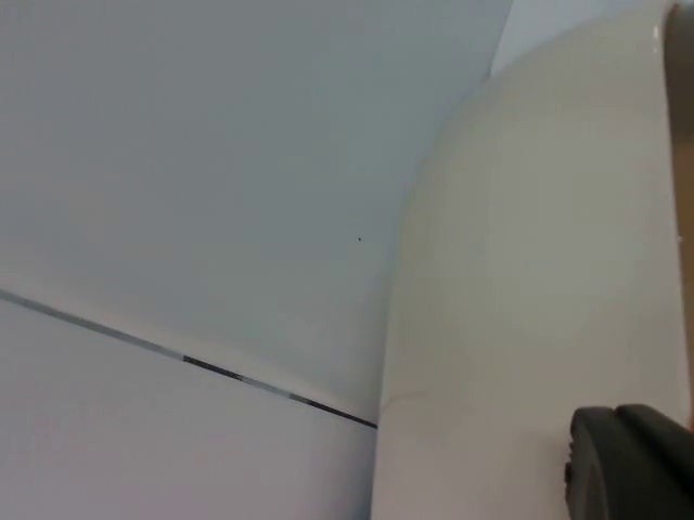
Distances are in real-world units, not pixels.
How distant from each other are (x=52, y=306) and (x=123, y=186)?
60 mm

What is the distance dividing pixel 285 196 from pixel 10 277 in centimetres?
15.9

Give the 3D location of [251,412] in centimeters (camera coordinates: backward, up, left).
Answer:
(-38.4, -8.1, 5.8)

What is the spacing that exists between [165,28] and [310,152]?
0.379 feet

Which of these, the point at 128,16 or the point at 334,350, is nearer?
the point at 128,16

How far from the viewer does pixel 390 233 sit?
1.556 feet

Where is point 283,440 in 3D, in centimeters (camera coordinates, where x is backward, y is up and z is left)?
(-41.0, -10.4, 4.2)

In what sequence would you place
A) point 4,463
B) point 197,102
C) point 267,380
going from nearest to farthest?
point 4,463 → point 197,102 → point 267,380

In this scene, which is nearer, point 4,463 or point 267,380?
point 4,463

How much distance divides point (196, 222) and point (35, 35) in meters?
0.110

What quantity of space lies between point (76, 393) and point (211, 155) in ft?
0.425

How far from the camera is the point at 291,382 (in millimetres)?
409

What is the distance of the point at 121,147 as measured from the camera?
0.294 metres

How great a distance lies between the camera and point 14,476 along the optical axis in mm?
275

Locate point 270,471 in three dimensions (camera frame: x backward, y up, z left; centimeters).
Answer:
(-40.4, -12.1, 4.9)

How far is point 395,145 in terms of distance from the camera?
463 mm

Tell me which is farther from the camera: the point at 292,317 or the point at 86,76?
the point at 292,317

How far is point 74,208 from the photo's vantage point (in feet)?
0.921

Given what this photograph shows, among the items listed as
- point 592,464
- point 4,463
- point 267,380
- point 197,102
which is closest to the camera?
point 592,464

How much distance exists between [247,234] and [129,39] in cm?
11.5

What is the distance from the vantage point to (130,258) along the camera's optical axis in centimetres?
30.6

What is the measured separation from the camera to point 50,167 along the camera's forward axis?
270 millimetres

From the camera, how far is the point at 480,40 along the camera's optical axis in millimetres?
539
